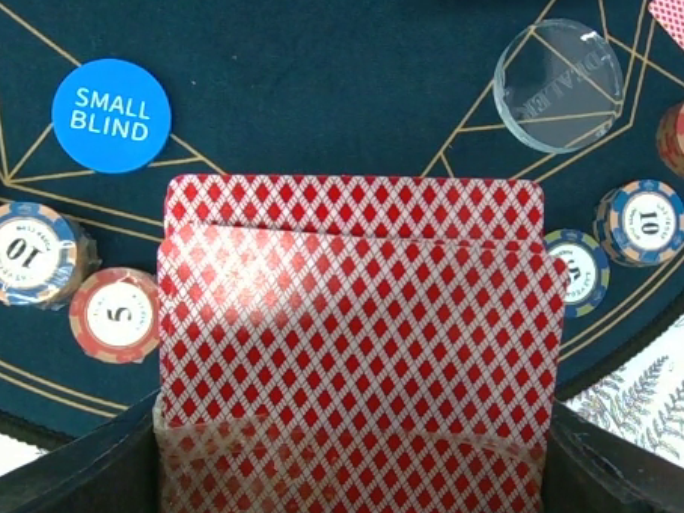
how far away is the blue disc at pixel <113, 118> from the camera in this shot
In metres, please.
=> 0.283
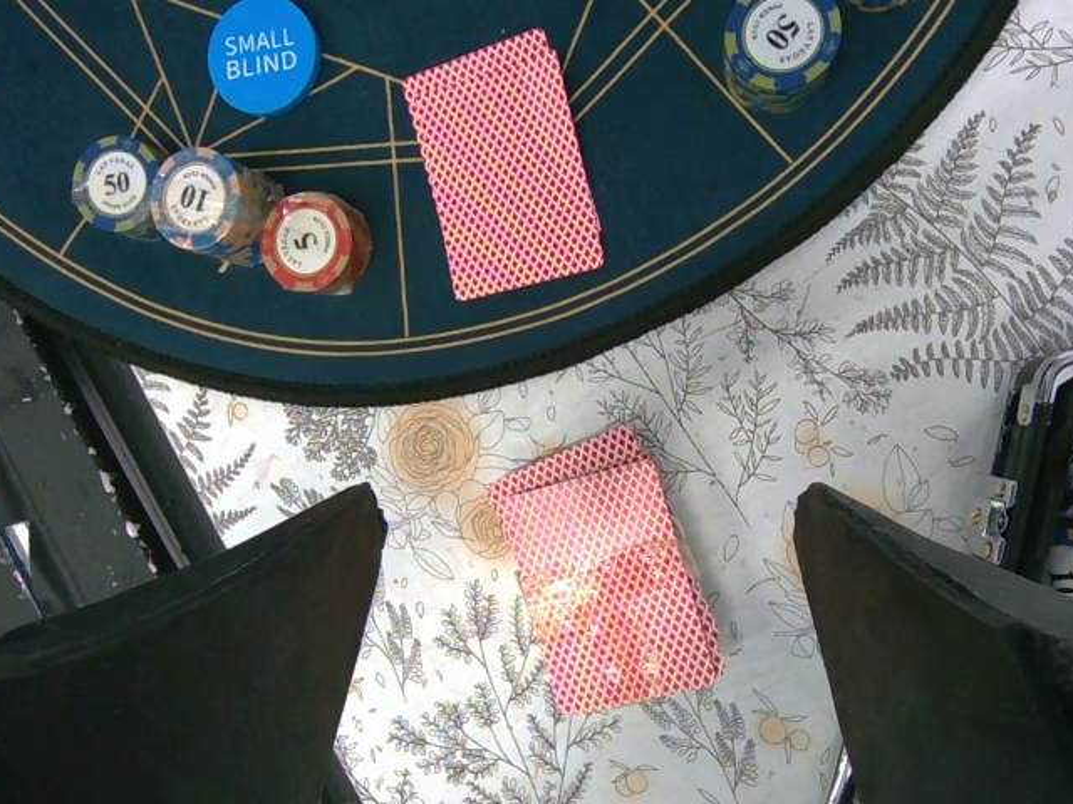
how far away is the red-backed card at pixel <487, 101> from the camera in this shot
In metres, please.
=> 0.293
